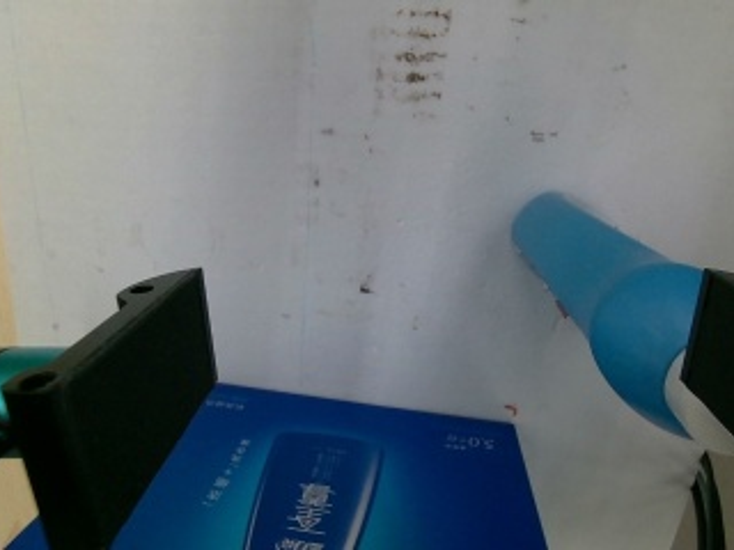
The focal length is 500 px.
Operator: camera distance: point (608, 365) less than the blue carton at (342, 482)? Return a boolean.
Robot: True
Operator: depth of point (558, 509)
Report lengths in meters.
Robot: About 0.371 m.
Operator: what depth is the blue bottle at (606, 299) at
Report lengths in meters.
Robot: About 0.165 m.
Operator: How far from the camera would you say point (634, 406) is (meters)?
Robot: About 0.163 m.
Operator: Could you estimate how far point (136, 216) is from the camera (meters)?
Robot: About 0.338 m.
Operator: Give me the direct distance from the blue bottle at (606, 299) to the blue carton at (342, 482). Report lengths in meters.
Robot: About 0.185 m.
